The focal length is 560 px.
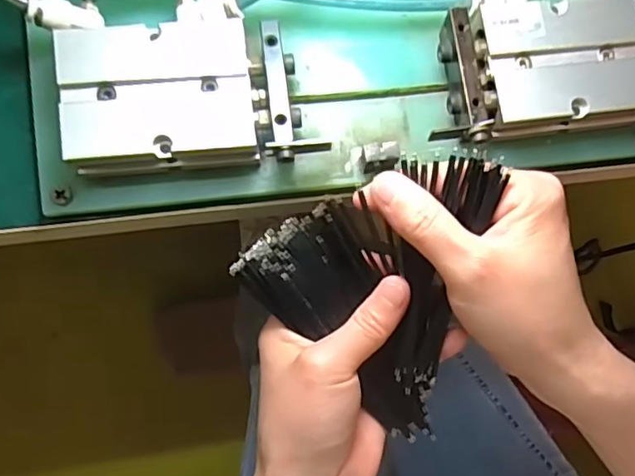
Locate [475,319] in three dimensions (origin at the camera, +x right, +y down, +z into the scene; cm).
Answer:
(6.3, 3.2, 21.3)

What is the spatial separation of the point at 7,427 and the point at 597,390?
1.00 meters

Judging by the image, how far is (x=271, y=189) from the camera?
253 millimetres

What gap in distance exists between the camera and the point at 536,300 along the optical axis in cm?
20.5

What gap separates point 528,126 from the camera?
254 millimetres

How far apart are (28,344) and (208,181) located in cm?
88.3

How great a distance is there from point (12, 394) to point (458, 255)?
97.6cm

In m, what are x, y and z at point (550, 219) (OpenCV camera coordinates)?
(0.092, -0.007, 0.215)

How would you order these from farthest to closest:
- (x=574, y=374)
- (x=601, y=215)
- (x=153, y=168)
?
(x=601, y=215) > (x=153, y=168) > (x=574, y=374)

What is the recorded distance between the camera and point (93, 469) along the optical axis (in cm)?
92.8

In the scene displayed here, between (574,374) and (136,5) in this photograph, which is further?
(136,5)

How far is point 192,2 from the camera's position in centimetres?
25.6

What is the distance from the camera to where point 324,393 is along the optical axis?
22.4 cm

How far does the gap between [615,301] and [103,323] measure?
0.92 meters

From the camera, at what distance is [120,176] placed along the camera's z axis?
0.822ft

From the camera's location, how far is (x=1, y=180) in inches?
10.17

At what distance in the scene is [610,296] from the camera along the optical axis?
99.2 centimetres

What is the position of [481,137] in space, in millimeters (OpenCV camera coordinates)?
(71, -42, 242)

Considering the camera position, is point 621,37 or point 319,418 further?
point 621,37

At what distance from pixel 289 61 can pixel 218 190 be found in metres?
0.06

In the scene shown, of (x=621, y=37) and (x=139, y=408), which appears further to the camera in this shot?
(x=139, y=408)

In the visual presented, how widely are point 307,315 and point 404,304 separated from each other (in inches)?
1.71

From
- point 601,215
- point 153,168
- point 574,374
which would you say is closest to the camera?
point 574,374
